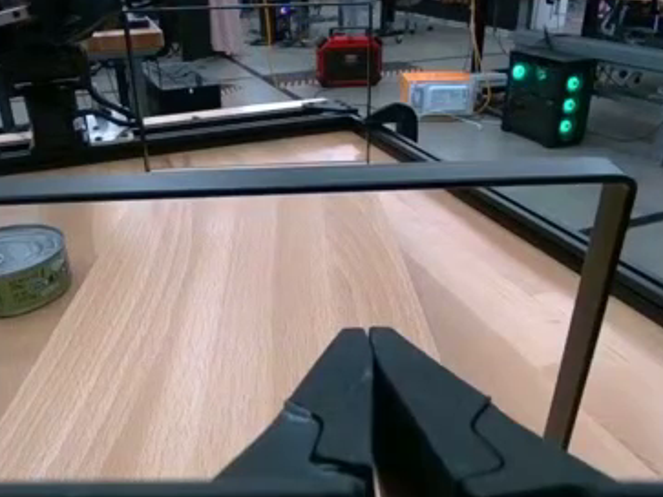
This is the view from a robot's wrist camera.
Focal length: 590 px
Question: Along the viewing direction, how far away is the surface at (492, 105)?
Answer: 410.4 cm

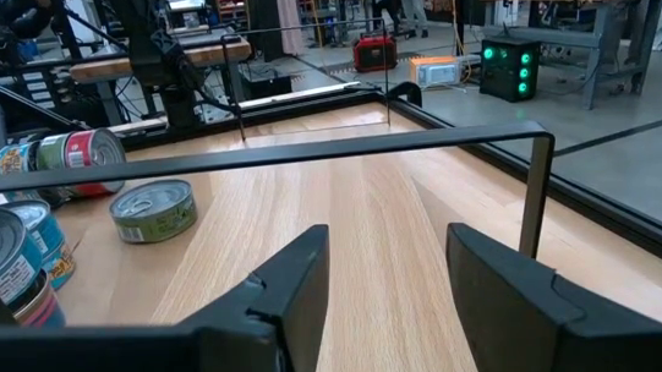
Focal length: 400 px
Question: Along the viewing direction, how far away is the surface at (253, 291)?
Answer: 6.9 cm

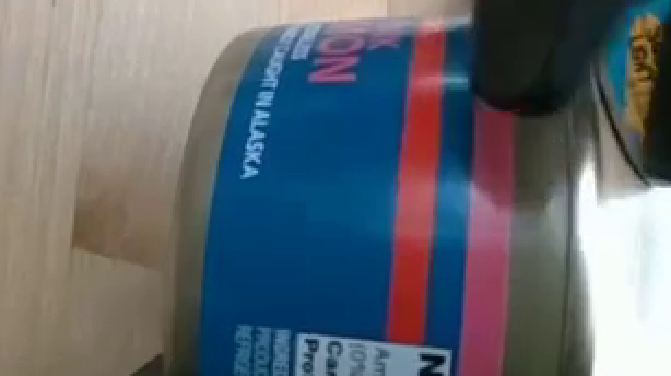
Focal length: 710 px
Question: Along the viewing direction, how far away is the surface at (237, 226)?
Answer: 7.7 cm

